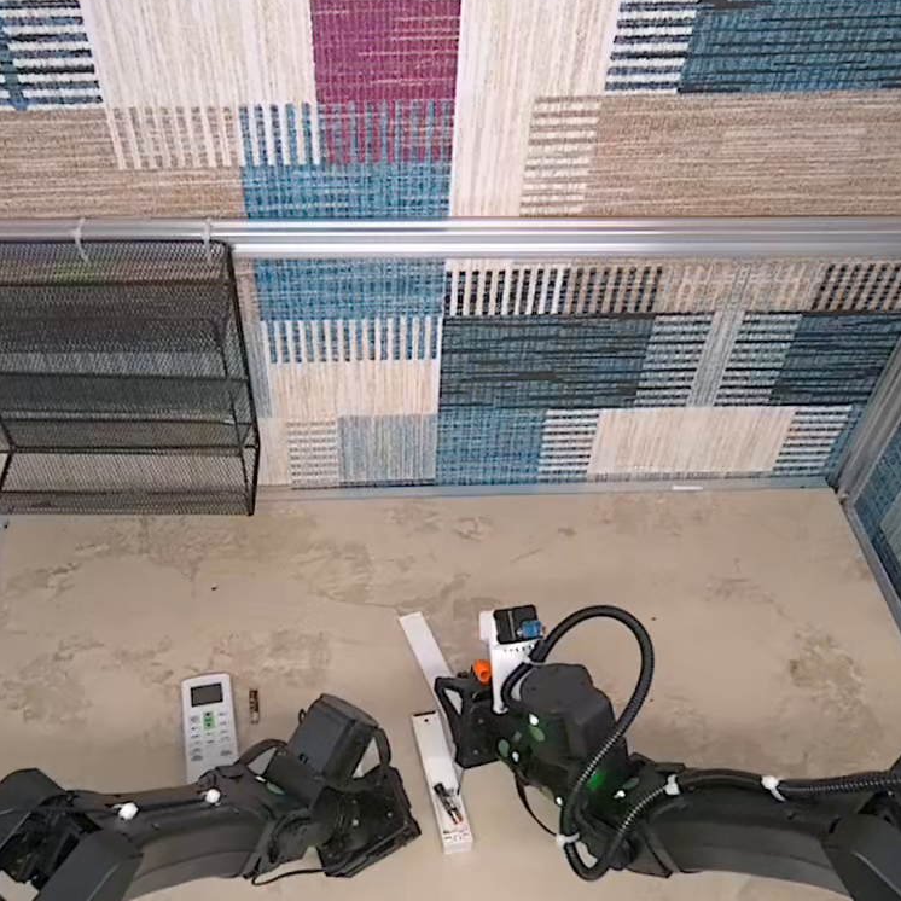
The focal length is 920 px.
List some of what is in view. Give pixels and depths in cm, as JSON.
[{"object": "black wire mesh shelf", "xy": [68, 377], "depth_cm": 112.9}]
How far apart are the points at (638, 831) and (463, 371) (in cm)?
66.4
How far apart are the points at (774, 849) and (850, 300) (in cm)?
77.7
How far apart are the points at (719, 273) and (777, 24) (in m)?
0.265
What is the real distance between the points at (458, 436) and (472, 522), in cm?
11.9
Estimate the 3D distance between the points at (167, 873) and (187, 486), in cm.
76.5
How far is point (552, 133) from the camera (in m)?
0.914
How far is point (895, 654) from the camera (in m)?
1.084
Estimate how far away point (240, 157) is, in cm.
92.1
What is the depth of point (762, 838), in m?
0.576
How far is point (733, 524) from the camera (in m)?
1.213
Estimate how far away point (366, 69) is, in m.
0.857
